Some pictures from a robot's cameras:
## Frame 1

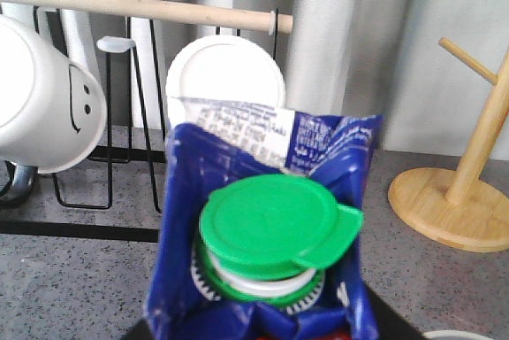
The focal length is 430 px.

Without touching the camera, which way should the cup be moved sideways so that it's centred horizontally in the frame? right
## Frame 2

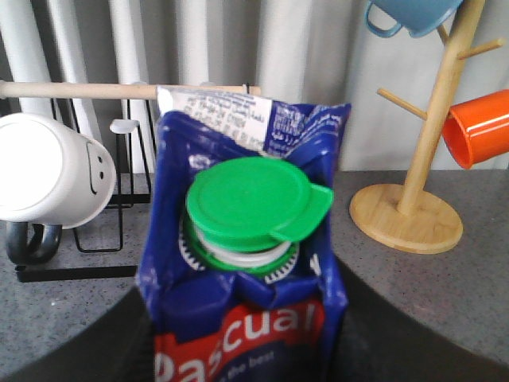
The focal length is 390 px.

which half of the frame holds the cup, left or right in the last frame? right
